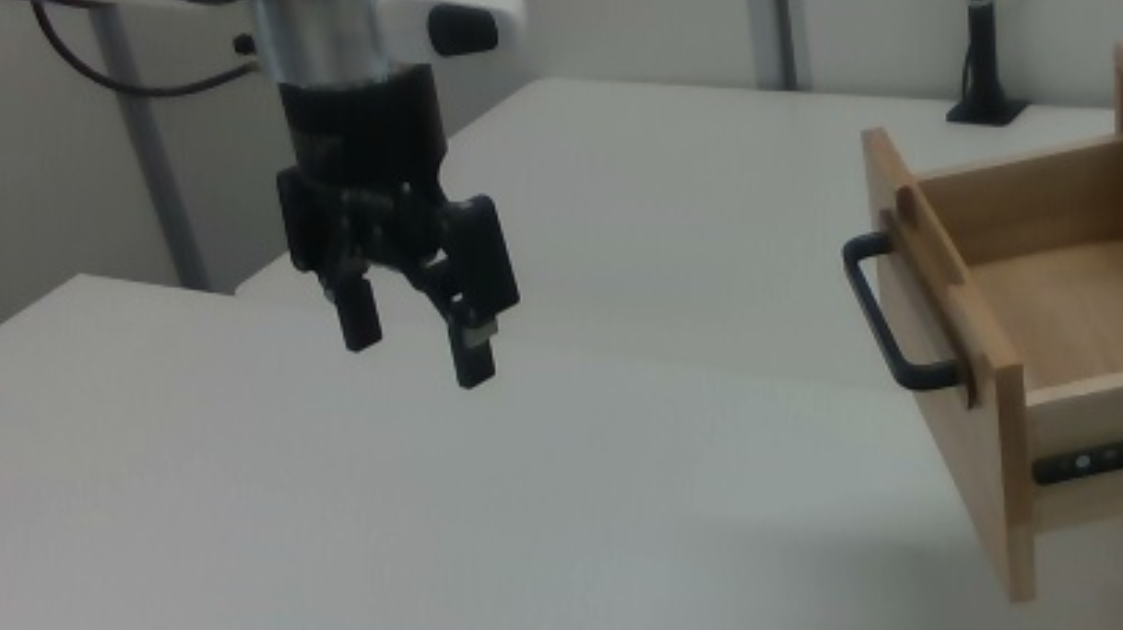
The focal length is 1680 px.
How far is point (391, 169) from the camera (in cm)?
82.8
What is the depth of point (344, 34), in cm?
78.5
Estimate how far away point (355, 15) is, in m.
0.783
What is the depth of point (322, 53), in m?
0.789
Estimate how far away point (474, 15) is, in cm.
79.9
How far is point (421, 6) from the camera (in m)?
0.792
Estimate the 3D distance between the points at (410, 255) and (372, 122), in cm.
7.2
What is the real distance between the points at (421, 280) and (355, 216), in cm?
5.4
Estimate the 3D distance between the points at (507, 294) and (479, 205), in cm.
4.8
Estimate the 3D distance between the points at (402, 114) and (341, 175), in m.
0.043
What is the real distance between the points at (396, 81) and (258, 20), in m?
0.077
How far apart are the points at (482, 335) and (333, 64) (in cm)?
15.8
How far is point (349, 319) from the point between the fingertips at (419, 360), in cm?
4.8
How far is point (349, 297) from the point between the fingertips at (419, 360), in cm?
5.4
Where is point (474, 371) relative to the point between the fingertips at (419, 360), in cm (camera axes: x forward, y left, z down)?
-4.0, -3.7, 0.8
